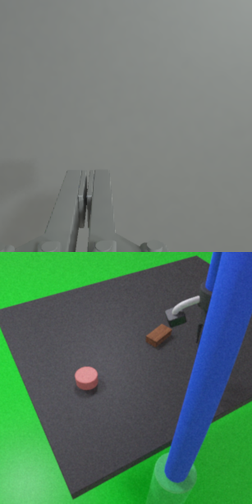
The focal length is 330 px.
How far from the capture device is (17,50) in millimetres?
186

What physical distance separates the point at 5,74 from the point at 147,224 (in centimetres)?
13.4

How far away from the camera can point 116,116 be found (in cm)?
20.1

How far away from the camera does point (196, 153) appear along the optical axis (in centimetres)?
21.1

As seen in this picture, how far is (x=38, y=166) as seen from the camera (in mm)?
212

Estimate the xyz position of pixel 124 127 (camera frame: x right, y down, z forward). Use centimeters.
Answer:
(-0.1, 0.1, 20.4)

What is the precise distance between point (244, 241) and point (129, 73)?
0.14 m

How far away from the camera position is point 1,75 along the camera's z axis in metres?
0.19

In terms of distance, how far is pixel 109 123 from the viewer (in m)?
0.20

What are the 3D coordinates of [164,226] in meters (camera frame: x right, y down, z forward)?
(0.026, 0.069, 0.229)

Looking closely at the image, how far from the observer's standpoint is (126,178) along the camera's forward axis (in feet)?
0.71

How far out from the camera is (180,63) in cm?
19.1

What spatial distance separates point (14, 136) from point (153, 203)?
0.10 metres

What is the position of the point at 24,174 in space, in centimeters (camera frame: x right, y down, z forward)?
(-6.5, 3.1, 21.4)

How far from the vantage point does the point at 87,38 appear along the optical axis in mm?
185
